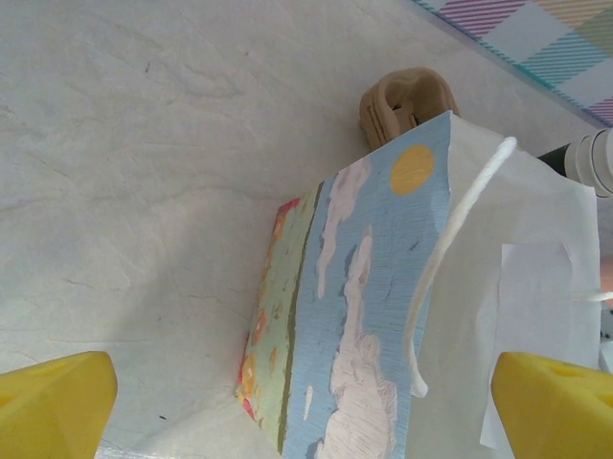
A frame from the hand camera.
Input: Compared with point (530, 350), is point (119, 279) farther from the camera?
Options: No | Yes
Output: Yes
Input: Which has the larger depth value, point (436, 376) or point (381, 404)?
Options: point (436, 376) | point (381, 404)
Output: point (436, 376)
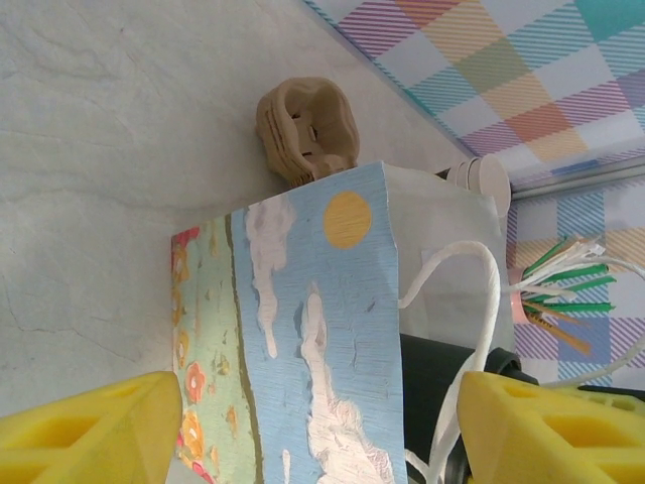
Input: Compared with point (268, 261), is point (352, 187) farther from the camera?
Options: Yes | No
Output: No
Input: Which has the larger depth value, point (388, 346) or point (35, 354)?
Options: point (388, 346) | point (35, 354)
Output: point (35, 354)
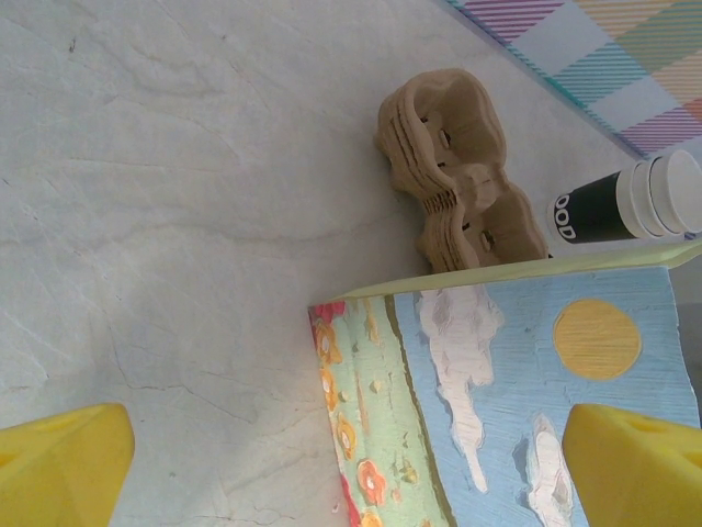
Input: Compared with point (614, 232), is point (128, 122) farther from the camera?
Options: Yes | No
Output: No
Input: Which has the larger depth value, point (431, 31) or point (305, 402)?
Options: point (305, 402) | point (431, 31)
Output: point (431, 31)
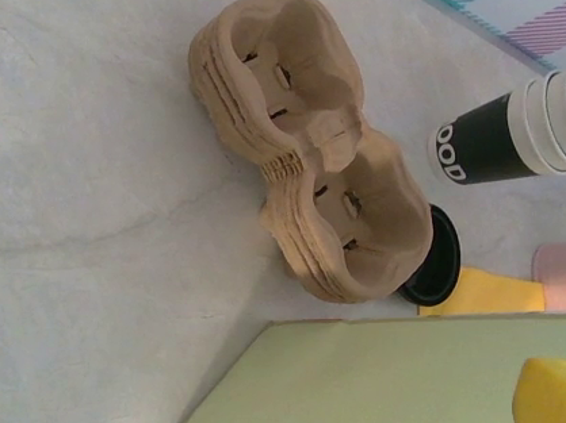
Input: Compared with point (31, 306), is point (260, 199) farther from the camera?
Options: Yes | No
Output: Yes
Input: Which has the larger depth value, point (351, 15) or point (126, 335)?
Options: point (126, 335) | point (351, 15)
Output: point (351, 15)
